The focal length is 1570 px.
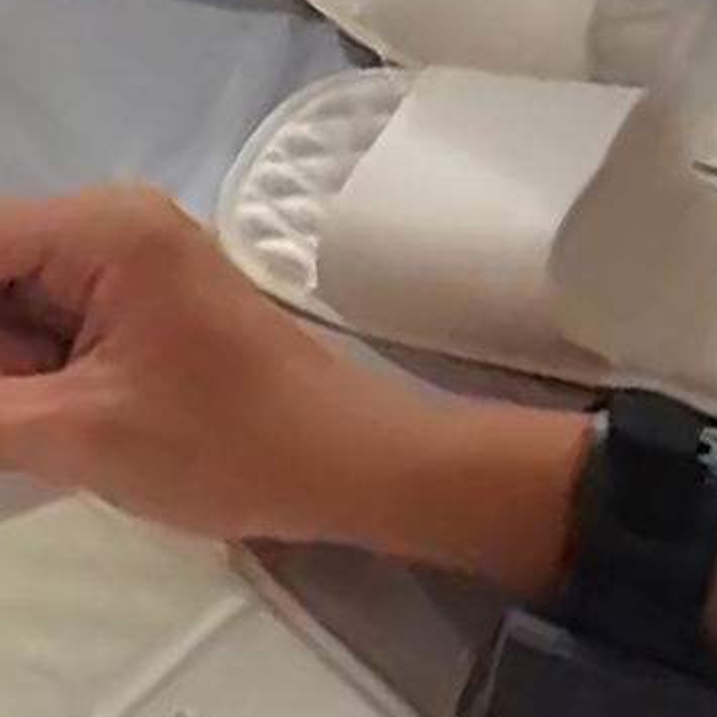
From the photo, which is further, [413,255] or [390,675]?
[413,255]

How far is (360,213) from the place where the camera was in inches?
17.92

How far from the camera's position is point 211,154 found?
50.1 centimetres

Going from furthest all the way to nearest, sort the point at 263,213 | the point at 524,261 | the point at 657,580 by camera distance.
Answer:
1. the point at 263,213
2. the point at 524,261
3. the point at 657,580

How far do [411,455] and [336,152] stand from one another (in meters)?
0.14

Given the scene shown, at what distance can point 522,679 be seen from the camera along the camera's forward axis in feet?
1.19

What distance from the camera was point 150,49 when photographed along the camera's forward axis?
52.9 centimetres

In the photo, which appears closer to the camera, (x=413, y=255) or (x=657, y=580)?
(x=657, y=580)

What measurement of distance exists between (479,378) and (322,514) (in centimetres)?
9.6

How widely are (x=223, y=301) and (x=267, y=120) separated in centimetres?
14.9

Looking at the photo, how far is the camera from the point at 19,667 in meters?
0.40

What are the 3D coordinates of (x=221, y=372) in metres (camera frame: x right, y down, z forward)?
(-0.031, 0.003, 0.368)

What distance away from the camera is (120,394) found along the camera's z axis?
1.196 feet

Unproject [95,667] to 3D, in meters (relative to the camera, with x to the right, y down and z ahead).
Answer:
(-0.063, 0.074, 0.400)

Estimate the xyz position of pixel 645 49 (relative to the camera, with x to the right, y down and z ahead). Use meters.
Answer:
(0.092, -0.099, 0.496)

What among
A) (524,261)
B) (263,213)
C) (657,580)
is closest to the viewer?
(657,580)

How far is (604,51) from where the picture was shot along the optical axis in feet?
1.60

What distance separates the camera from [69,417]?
1.194ft

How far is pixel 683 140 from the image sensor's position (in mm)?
493

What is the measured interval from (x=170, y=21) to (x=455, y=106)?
4.85 inches

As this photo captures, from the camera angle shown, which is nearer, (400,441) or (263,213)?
(400,441)

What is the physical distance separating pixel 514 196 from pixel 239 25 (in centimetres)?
14.6
